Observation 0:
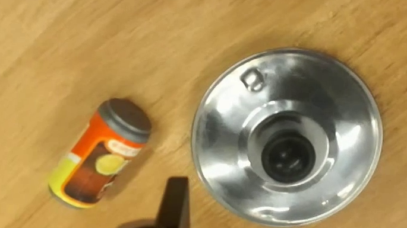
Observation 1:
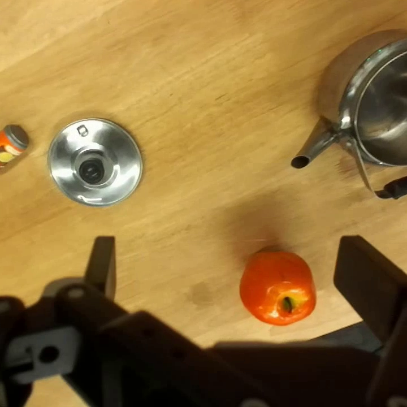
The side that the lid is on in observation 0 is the right.
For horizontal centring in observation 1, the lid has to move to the right.
